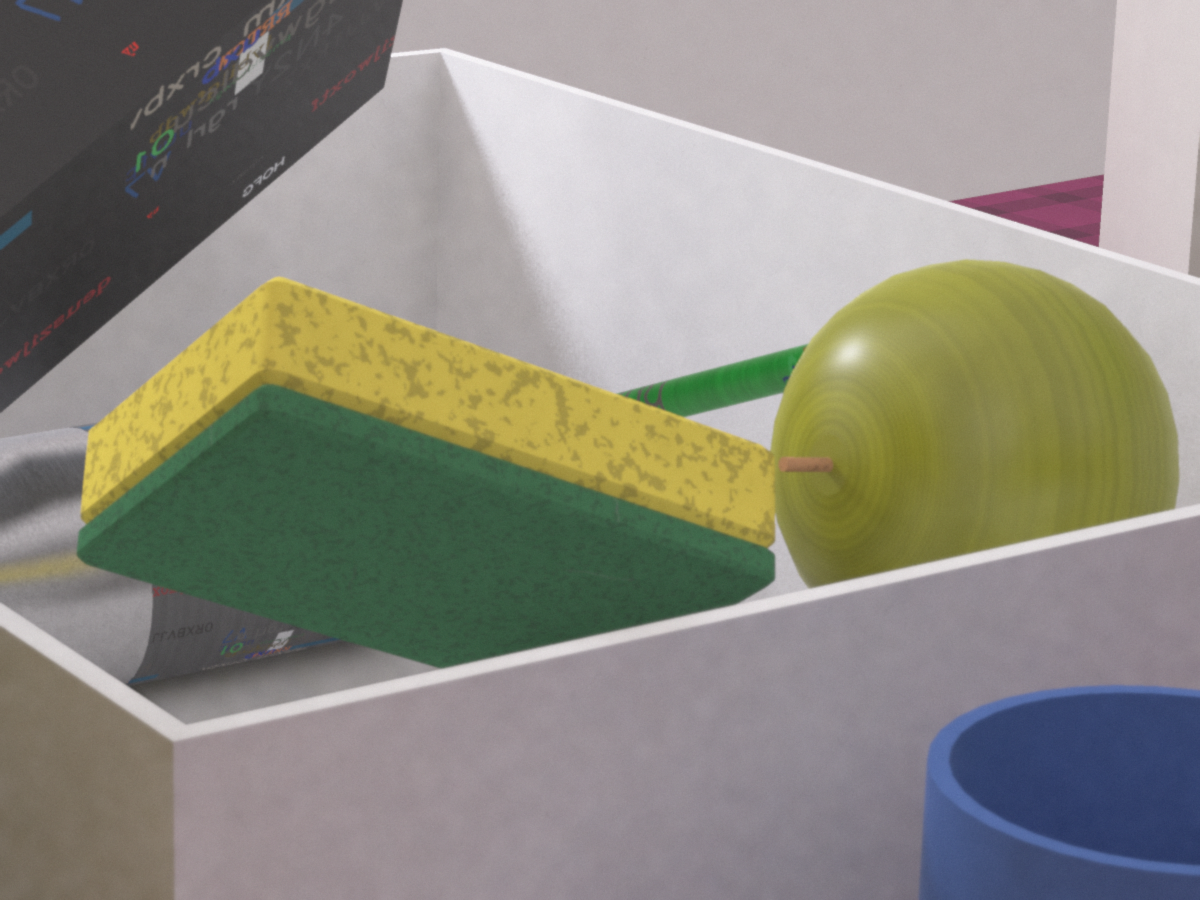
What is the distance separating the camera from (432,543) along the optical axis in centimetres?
55.8

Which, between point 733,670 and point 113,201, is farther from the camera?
point 113,201

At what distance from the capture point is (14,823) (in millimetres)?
494

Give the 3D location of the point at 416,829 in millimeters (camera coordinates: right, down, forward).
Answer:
(-26, 53, 475)

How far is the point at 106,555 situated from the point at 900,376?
0.137m

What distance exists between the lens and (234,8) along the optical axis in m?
0.700

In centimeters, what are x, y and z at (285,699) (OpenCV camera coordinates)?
(-7.2, 5.7, 78.2)

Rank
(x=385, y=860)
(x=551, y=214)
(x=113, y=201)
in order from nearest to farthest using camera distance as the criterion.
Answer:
(x=385, y=860), (x=113, y=201), (x=551, y=214)

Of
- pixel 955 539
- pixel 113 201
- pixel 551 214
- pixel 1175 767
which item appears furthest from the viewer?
pixel 551 214

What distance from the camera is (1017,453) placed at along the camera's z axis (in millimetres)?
575

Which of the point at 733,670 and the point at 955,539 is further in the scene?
the point at 955,539

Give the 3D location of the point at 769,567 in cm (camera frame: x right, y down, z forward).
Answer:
(2.8, 2.0, 56.7)

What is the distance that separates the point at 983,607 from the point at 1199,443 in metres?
0.189

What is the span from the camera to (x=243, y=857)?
0.459m

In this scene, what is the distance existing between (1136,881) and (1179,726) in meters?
0.065

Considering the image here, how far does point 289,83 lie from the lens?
0.750 m

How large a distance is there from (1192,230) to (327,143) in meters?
0.229

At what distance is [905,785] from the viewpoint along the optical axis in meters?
0.529

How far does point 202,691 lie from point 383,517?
0.247 meters

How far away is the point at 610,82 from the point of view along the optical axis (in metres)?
3.873

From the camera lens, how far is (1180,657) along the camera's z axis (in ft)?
1.833

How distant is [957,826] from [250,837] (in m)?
0.095
